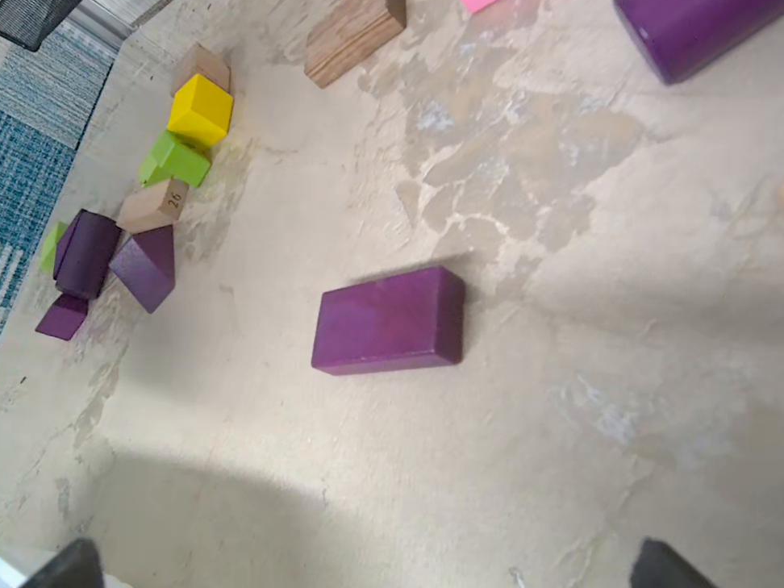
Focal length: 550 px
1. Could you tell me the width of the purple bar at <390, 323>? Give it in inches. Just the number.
1.2
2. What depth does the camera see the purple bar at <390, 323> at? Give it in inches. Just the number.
7.4
